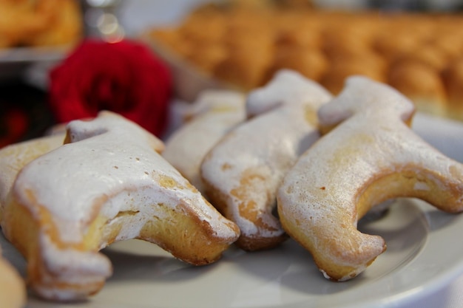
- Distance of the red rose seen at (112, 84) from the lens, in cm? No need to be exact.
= 46
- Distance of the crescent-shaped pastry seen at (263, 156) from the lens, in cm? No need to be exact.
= 32
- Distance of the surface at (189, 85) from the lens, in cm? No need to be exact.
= 50
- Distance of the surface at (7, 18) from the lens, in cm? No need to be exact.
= 50
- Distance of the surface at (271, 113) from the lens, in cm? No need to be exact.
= 34
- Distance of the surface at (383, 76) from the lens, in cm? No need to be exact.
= 44
